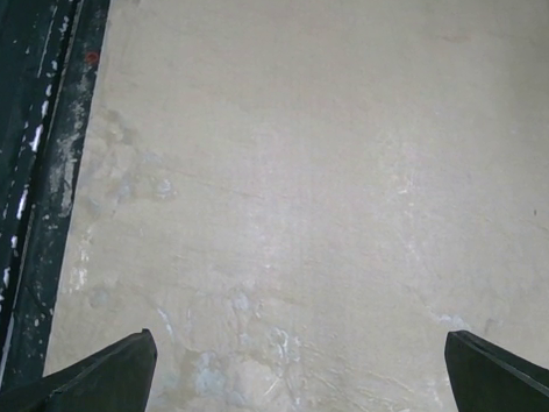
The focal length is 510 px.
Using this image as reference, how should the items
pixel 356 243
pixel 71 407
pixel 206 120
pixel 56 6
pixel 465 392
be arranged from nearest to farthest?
pixel 71 407
pixel 465 392
pixel 356 243
pixel 206 120
pixel 56 6

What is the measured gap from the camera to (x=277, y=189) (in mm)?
329

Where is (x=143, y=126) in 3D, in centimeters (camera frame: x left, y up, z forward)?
(8.6, 5.3, 34.2)

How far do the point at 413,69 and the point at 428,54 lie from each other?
0.82 inches

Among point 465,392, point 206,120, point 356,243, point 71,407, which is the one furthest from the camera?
point 206,120

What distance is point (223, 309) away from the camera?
295mm

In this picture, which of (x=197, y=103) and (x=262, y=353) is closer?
(x=262, y=353)

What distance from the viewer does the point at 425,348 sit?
0.292m

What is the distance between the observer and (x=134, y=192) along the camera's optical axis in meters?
0.322

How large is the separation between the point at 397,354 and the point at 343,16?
25.6 centimetres

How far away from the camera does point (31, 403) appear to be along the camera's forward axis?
0.088m

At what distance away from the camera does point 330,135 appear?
13.70 inches

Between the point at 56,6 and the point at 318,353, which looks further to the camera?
the point at 56,6

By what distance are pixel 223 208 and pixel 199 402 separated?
0.377ft

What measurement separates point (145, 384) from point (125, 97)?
0.828 feet

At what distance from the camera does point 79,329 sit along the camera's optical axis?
0.938 ft

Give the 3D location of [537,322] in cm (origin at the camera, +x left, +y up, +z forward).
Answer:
(-16.5, -7.3, 30.2)

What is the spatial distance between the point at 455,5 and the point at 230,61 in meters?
0.193

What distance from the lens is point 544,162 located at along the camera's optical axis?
0.351 meters

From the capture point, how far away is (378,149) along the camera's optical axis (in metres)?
0.346

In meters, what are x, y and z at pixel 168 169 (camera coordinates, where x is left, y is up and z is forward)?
(0.068, 0.023, 0.330)

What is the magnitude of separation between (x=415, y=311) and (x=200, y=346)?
0.424ft

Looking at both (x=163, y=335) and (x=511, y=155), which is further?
(x=511, y=155)
